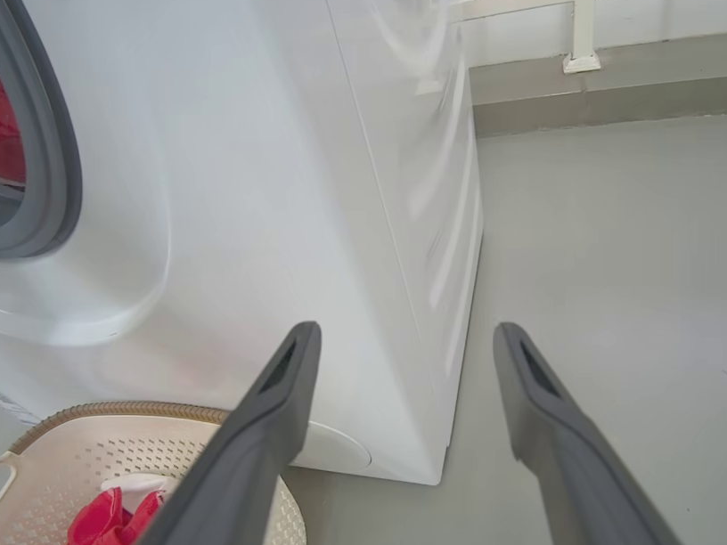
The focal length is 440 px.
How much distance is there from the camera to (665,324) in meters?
0.46

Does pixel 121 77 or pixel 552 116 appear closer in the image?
pixel 121 77

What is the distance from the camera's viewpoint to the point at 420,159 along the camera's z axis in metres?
0.31

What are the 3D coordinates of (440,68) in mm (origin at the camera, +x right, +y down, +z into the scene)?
(66, -174, 364)

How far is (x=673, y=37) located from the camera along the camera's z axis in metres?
0.86

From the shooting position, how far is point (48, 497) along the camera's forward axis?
42.0 centimetres

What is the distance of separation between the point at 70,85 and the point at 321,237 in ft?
0.45

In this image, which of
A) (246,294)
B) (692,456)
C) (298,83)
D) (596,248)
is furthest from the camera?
(596,248)

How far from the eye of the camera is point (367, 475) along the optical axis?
1.297 ft

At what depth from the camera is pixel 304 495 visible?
43.6cm

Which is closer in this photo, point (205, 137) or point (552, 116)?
point (205, 137)

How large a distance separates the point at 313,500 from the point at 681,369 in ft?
1.26

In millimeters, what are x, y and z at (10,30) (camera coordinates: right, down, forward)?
(-155, -106, 193)

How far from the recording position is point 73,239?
293 mm

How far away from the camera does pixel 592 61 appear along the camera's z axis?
0.81 meters

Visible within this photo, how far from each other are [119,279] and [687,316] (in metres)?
0.54

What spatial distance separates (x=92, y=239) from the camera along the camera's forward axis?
28.7cm

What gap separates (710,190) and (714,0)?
51.9 cm

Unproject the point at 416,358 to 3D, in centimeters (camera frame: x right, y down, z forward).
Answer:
(3.8, 6.1, 31.1)

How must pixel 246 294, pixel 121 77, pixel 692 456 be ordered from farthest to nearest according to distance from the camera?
pixel 692 456 → pixel 246 294 → pixel 121 77

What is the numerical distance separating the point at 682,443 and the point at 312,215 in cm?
38.9

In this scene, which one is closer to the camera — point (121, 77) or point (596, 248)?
point (121, 77)

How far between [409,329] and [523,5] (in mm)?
765
